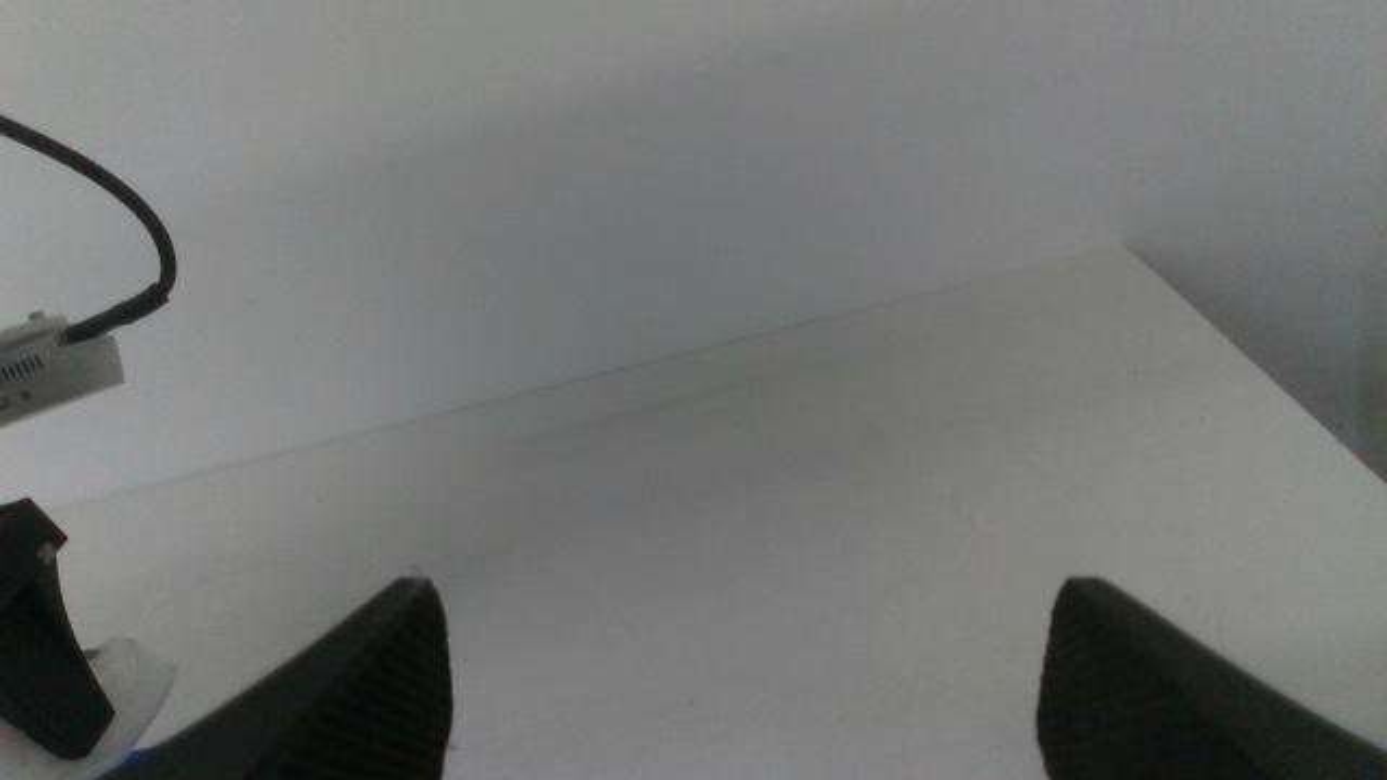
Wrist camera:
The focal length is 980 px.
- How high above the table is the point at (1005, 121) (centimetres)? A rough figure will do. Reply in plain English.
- Relative to the table, the height of the point at (1005, 121) is 10 cm.
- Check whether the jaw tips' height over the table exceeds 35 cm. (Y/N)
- N
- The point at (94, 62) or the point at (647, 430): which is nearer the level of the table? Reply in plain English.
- The one that's lower is the point at (647, 430).
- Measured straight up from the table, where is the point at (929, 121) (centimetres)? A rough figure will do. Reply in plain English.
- Relative to the table, the height of the point at (929, 121) is 11 cm.
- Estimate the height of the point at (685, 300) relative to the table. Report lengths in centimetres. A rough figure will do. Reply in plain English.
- Measured up from the table, the point at (685, 300) is at 3 cm.
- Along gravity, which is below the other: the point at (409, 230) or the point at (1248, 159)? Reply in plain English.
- Of the point at (409, 230) and the point at (1248, 159), the point at (1248, 159) is lower.
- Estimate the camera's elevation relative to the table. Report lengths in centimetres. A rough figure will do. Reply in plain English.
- The camera is 26 cm above the table.
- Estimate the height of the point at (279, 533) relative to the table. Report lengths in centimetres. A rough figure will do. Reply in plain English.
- Measured up from the table, the point at (279, 533) is at 0 cm.
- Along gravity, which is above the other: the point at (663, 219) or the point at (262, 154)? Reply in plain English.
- The one that's higher is the point at (262, 154).
